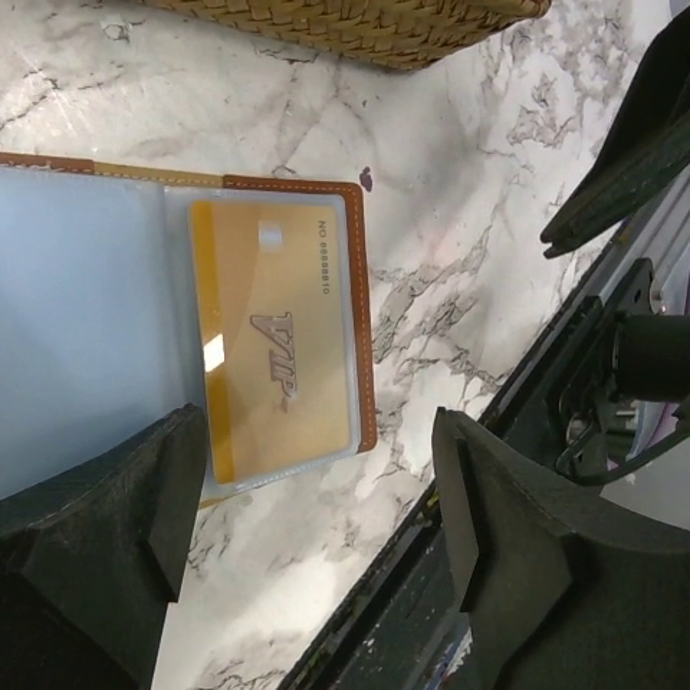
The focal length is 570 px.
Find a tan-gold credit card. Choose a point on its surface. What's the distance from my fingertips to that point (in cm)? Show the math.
Where the fingertips would meet: pixel (318, 423), depth ≈ 14.9 cm
Tan-gold credit card: pixel (270, 258), depth ≈ 17.9 cm
Forward = object depth - fingertip depth = 17.9 - 14.9 = 3.0 cm
Right of the fingertips ≈ -1.7 cm
Down from the fingertips ≈ -4.9 cm
Total distance = √(forward² + right² + down²) = √(3.0² + (-1.7)² + (-4.9)²) = 6.0 cm
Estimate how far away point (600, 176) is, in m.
0.147
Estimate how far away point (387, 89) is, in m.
0.235
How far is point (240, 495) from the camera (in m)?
0.192
